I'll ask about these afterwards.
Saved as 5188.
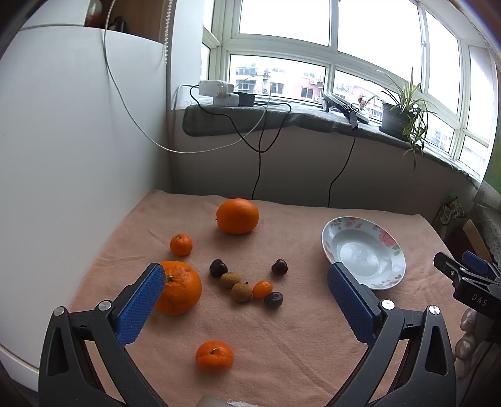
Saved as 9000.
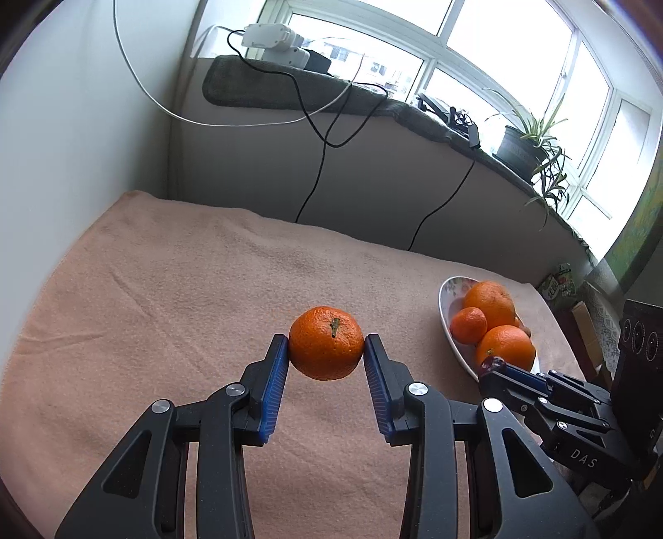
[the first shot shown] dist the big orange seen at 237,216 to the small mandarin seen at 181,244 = 0.10m
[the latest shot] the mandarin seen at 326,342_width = 0.03m
